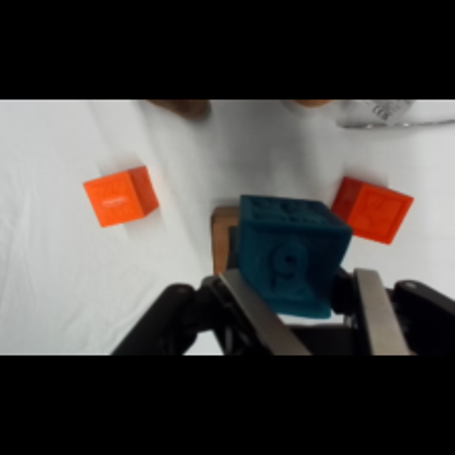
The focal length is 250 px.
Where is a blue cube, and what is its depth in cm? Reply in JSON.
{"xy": [291, 252], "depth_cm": 12.3}
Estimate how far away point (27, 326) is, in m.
0.401
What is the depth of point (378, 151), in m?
0.284
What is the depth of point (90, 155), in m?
0.306
